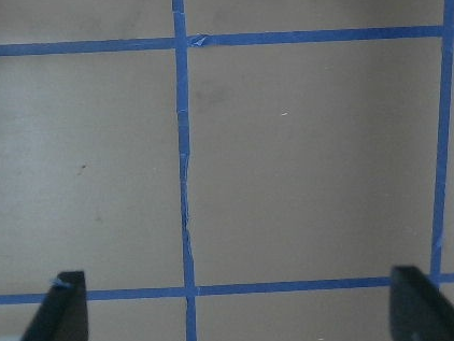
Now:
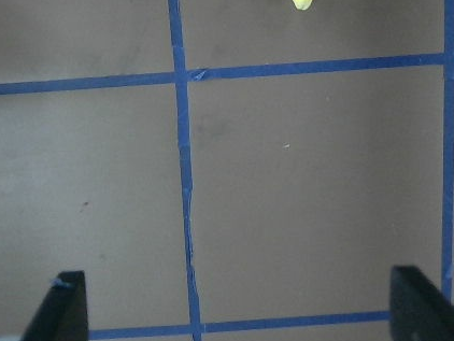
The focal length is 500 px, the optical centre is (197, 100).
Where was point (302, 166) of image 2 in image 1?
[299, 134]
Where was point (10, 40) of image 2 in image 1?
[10, 1]
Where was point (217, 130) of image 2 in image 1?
[216, 97]
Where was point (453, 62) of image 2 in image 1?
[452, 35]
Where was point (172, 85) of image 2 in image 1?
[172, 51]
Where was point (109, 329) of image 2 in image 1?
[104, 290]
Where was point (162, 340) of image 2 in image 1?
[156, 302]
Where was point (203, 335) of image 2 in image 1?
[197, 297]
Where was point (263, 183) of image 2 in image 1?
[259, 150]
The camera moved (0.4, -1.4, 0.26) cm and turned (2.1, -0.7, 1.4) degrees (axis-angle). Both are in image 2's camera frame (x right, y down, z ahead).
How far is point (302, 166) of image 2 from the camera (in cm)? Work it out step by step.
Match in image 1: (299, 134)
Lens distortion: small
Corrected for the turn = (299, 134) rotated by (-2.1, 0.7, -1.4) degrees = (307, 150)
Parallax in y = 150 - 166 = -16 px
Pixels from centre = 150 - 100 = 50 px
Depth = (focal length × move down - pixels from centre × move ahead) / parallax = (500 × (-1.4) - 50 × 0.26) / (-16) = (-700 - 13) / (-16) = -713 / (-16) = 44.6 cm
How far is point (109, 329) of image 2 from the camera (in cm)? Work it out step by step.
Match in image 1: (104, 290)
Lens distortion: small
Corrected for the turn = (104, 290) rotated by (-2.1, 0.7, -1.4) degrees = (114, 313)
Parallax in y = 313 - 329 = -16 px
Pixels from centre = 313 - 100 = 213 px
Depth = (focal length × move down - pixels from centre × move ahead) / parallax = (500 × (-1.4) - 213 × 0.26) / (-16) = (-700 - 55.38) / (-16) = -755.38 / (-16) = 47.2 cm
